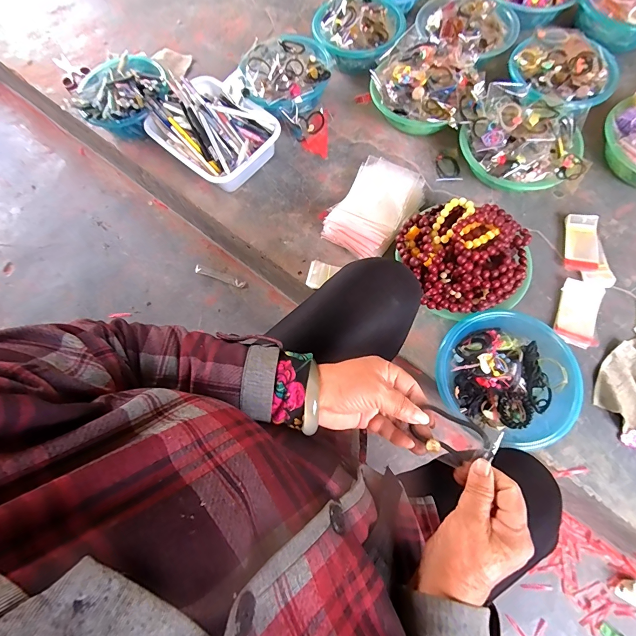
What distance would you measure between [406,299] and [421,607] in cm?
32.9

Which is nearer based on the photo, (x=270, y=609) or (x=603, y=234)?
(x=270, y=609)

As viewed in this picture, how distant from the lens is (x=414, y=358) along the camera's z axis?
0.665 metres

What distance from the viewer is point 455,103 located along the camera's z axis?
75.0 cm

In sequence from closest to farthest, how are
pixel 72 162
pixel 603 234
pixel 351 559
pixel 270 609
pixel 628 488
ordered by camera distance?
pixel 270 609 → pixel 351 559 → pixel 628 488 → pixel 603 234 → pixel 72 162

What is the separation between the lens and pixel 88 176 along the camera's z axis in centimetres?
111.7

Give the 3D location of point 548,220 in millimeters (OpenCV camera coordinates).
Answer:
(489, -207, 738)

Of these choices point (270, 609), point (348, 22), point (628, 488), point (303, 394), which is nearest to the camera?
point (270, 609)

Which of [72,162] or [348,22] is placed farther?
[72,162]

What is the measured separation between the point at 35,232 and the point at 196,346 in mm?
1092

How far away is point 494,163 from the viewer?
706 millimetres

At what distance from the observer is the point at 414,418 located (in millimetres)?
333

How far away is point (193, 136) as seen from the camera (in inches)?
29.90

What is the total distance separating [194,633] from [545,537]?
49.9cm

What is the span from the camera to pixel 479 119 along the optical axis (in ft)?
2.400

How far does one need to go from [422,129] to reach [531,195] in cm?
27.9

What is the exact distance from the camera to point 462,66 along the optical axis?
762 mm

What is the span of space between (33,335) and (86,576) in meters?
0.207

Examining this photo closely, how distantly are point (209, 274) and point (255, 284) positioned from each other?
0.438ft

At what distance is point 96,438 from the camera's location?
19.4cm

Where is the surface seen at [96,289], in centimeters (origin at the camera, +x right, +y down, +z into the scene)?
(-65.0, -8.5, 102.3)

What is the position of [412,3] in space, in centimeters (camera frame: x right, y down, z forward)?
(25.0, -83.5, 92.5)

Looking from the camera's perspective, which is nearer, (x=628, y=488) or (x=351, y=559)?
(x=351, y=559)
